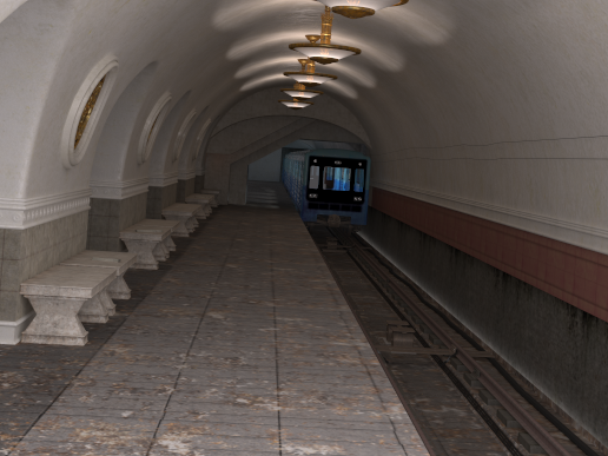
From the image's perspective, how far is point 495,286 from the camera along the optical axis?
637 inches

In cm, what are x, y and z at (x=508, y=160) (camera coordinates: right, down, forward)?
(294, -96, 1489)

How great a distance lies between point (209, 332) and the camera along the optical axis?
10.2 metres

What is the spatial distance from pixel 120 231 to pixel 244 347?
607 centimetres

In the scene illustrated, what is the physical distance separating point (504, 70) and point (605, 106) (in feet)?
9.71

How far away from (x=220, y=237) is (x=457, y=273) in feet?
16.8

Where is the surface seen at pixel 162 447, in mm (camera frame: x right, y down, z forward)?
(-825, 1273, 6268)

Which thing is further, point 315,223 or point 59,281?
point 315,223

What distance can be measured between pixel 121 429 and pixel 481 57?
8431 mm

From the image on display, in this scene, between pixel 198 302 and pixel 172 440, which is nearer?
pixel 172 440

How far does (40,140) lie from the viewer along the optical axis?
917 cm

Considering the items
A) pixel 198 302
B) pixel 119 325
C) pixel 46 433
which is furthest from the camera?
pixel 198 302

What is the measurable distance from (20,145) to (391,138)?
19.4 m

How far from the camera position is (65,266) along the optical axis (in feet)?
34.5

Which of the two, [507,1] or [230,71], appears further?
[230,71]

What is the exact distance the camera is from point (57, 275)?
32.2ft

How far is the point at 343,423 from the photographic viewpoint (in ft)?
23.2

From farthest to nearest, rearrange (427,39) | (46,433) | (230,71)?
(230,71), (427,39), (46,433)

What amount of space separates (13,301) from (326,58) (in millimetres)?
6470

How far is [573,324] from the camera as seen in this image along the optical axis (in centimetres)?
1209

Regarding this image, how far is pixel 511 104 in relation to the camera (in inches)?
534

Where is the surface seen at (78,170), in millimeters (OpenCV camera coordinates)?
(-2424, -627, 11352)

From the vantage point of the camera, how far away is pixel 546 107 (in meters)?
12.1
